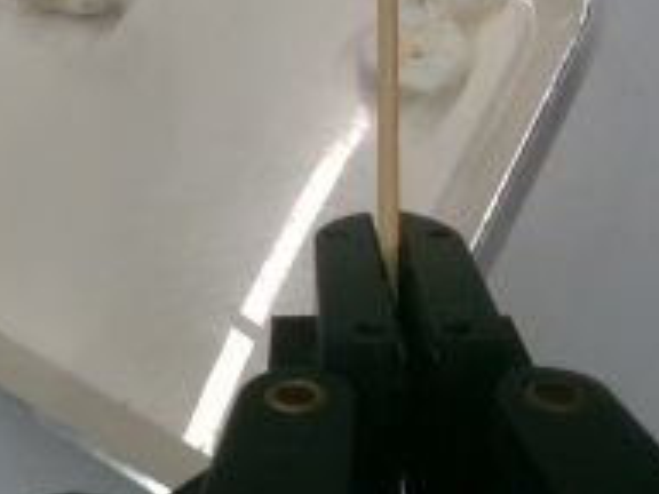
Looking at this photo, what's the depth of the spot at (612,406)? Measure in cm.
Roughly 7.0 centimeters.
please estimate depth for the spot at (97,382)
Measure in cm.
16.0 centimeters from the camera.
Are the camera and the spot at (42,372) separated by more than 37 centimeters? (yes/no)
No
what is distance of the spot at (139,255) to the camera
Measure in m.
Roughly 0.167 meters from the viewpoint.
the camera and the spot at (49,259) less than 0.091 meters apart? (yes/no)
No
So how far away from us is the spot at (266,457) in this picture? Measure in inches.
2.5 inches or so.
